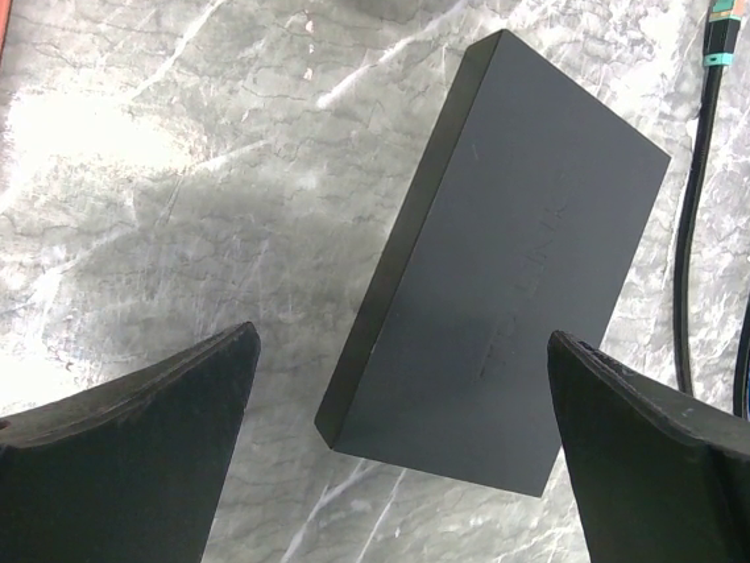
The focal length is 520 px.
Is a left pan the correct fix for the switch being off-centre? no
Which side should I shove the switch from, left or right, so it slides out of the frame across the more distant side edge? right
